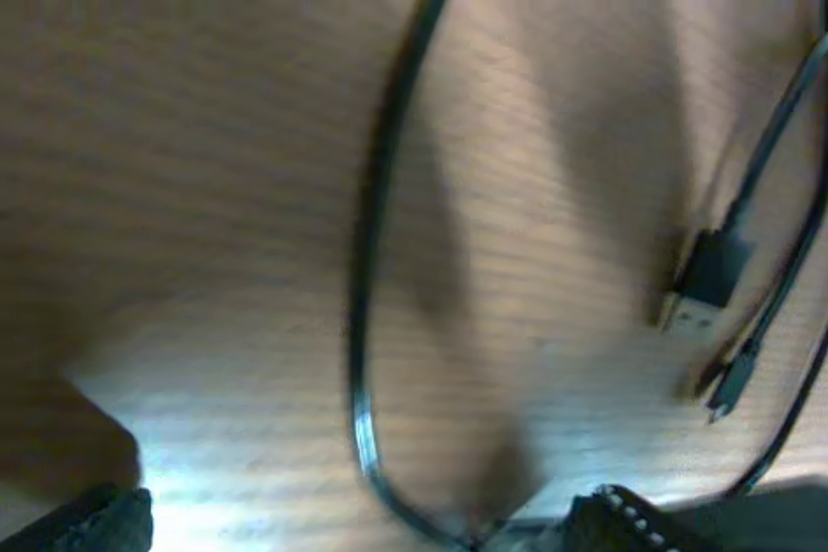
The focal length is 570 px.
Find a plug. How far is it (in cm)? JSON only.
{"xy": [706, 281], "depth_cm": 17.0}
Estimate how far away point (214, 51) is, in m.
0.089
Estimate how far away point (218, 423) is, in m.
0.105
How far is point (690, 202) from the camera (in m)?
0.172
